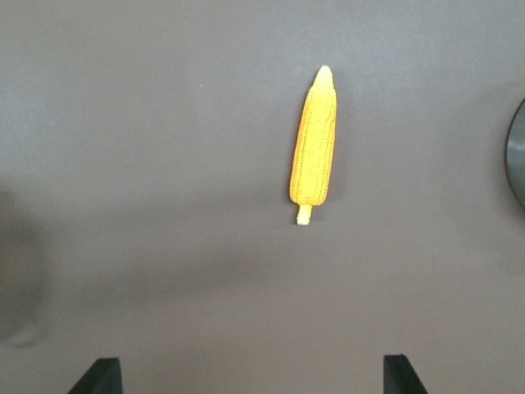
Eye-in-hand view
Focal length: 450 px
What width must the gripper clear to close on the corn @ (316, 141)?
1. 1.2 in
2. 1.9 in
2
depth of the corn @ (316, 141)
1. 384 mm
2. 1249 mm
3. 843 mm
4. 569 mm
4
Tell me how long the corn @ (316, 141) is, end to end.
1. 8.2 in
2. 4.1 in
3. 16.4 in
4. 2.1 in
1
